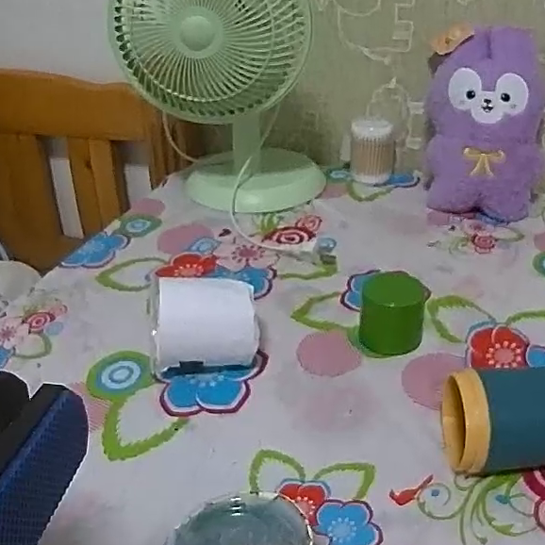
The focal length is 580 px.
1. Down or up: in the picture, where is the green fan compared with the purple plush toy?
Up
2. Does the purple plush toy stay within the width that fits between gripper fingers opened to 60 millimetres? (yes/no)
No
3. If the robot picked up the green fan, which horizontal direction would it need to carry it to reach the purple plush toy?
Right
